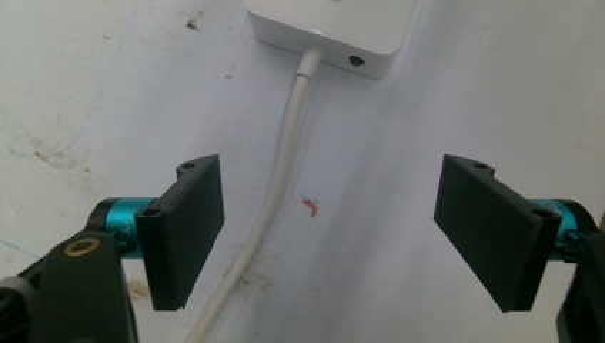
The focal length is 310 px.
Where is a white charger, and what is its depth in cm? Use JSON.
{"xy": [356, 27], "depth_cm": 15.5}
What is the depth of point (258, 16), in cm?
16.1
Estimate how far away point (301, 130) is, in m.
0.18
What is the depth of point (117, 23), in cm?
19.9
